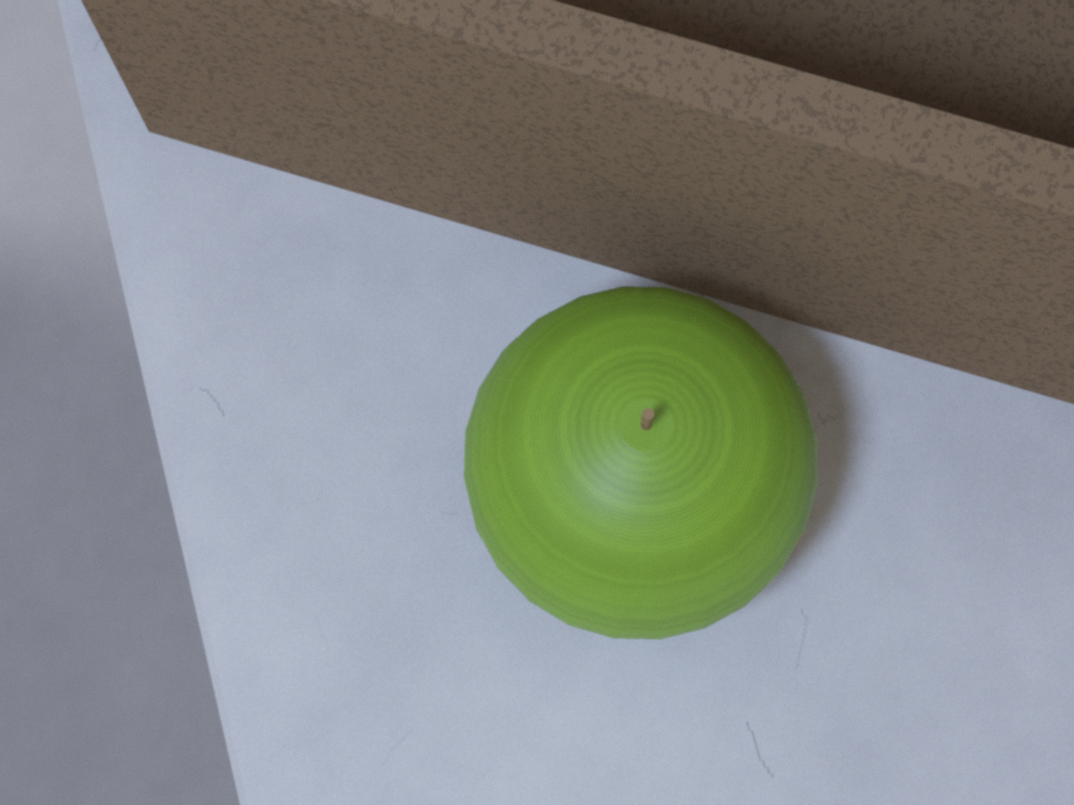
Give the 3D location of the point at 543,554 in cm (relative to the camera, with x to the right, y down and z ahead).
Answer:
(0.1, 3.3, 46.1)

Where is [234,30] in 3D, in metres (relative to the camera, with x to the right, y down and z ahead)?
(-0.066, -0.081, 0.460)

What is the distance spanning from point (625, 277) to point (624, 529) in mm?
105

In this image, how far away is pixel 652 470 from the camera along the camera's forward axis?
0.450 meters

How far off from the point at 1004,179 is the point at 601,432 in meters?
0.100

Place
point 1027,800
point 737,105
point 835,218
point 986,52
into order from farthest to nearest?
point 986,52 → point 1027,800 → point 835,218 → point 737,105

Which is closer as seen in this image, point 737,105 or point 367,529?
point 737,105

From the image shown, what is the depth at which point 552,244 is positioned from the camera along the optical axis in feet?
1.756

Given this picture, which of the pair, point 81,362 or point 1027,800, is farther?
point 81,362

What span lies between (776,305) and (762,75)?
11.3 cm

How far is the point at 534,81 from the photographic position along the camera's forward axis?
1.426 ft

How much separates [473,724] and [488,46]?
0.173m

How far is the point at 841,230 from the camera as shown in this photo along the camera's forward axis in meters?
0.462

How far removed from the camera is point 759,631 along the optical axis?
0.516m

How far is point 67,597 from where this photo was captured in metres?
1.325

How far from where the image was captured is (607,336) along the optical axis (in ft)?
1.516

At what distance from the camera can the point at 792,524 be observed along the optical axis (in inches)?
18.45

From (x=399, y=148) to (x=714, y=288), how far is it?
88mm

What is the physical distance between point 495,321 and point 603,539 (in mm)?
100

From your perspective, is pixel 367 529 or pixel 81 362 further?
pixel 81 362

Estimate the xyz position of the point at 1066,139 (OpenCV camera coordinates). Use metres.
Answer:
(0.136, -0.068, 0.543)

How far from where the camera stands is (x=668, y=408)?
1.486ft

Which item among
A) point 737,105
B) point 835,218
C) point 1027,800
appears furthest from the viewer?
point 1027,800
